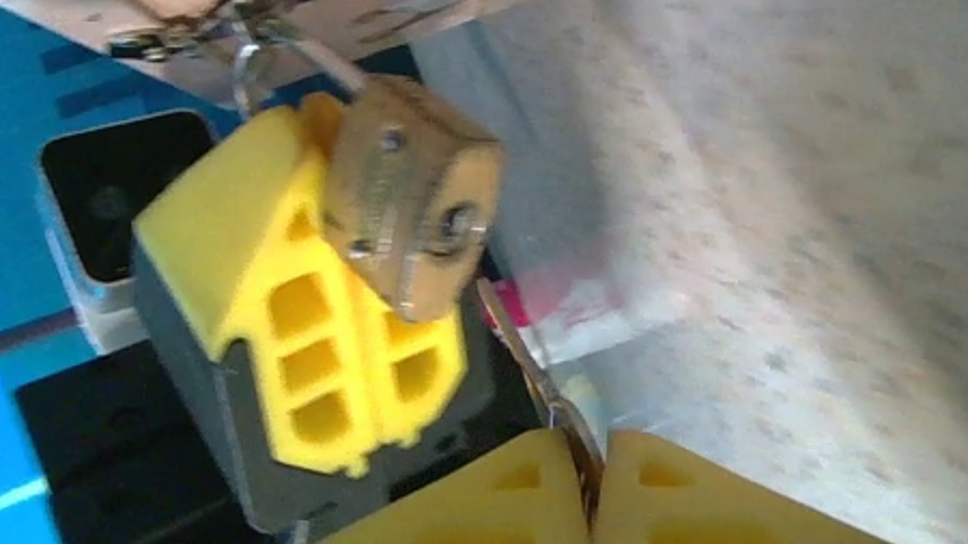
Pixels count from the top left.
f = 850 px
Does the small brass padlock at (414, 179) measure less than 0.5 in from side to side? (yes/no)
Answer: No.
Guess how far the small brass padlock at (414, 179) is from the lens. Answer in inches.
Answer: 4.8
